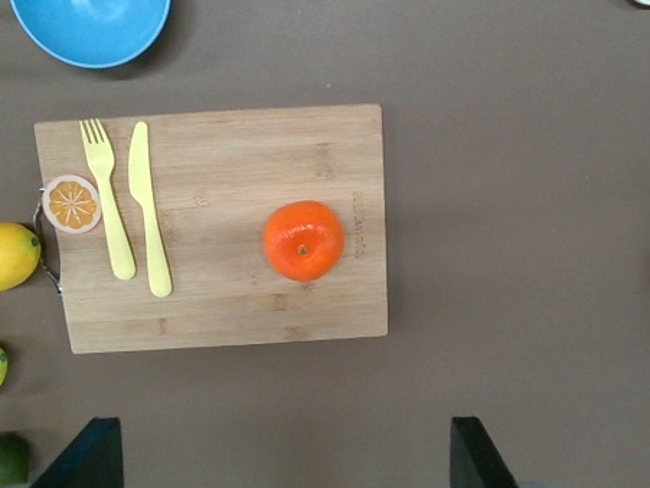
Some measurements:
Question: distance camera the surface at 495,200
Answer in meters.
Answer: 0.567 meters

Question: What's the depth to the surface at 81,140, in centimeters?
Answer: 52.0 centimeters

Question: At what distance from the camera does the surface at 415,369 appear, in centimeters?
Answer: 61.3 centimeters

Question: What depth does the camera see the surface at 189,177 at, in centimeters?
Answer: 53.7 centimeters

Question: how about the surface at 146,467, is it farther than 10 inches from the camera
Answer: yep

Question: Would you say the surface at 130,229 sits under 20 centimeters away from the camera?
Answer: nope

